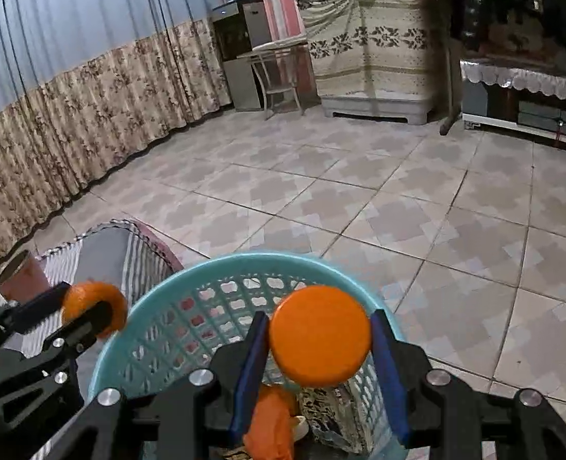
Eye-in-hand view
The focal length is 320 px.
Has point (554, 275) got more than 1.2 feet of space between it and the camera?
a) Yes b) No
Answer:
a) Yes
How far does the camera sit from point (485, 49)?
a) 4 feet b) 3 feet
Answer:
a) 4 feet
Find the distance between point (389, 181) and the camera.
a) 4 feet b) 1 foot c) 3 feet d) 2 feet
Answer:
a) 4 feet
